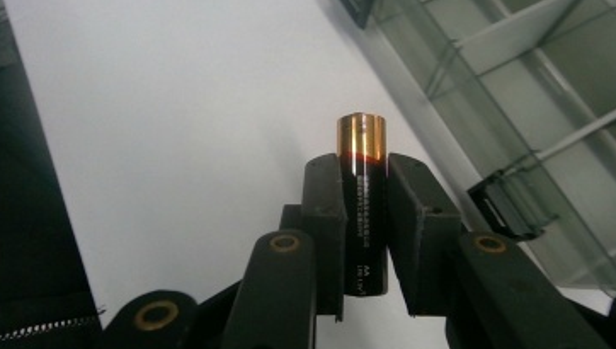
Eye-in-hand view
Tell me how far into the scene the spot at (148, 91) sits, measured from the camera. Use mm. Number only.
182
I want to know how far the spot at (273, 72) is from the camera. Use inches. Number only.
7.1
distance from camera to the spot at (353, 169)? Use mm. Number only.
91
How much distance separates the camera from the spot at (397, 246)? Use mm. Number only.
81
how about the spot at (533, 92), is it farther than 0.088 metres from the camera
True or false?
True.
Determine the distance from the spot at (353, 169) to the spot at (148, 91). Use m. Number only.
0.133
